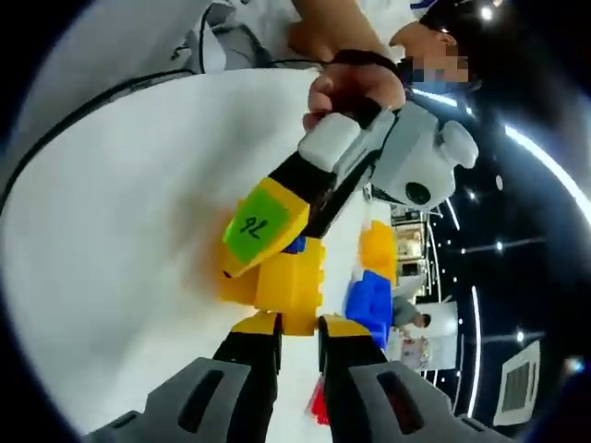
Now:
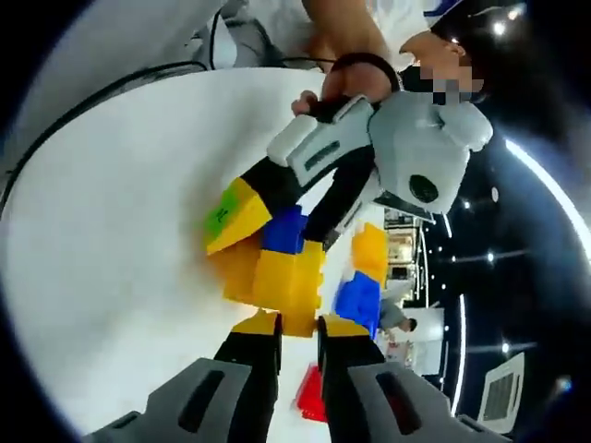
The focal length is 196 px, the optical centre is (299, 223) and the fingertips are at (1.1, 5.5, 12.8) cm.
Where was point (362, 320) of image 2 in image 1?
[374, 319]
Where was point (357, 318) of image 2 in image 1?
[367, 318]
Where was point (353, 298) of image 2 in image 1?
[364, 298]
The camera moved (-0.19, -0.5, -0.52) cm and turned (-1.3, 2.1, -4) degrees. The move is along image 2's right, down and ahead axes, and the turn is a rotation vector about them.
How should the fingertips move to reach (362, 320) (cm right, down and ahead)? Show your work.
In image 1: (374, 319)
Lens distortion: too large to triangulate
Estimated depth: about 33.1 cm
Right of the camera: about 12.2 cm
Down from the camera: about 18.9 cm
From the fingertips = (right, down, depth) - fingertips = (12.2, 18.9, 33.1) - (1.1, 5.5, 12.8) = (11.1, 13.4, 20.3) cm
Is that point where the fingertips would close? no
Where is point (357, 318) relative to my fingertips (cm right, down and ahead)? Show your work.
In image 1: (367, 318)
Lens distortion: too large to triangulate
Estimated depth: about 33.5 cm
Right of the camera: about 11.3 cm
Down from the camera: about 18.6 cm
From the fingertips = (right, down, depth) - fingertips = (11.3, 18.6, 33.5) - (1.1, 5.5, 12.8) = (10.2, 13.1, 20.7) cm
Is that point where the fingertips would close? no
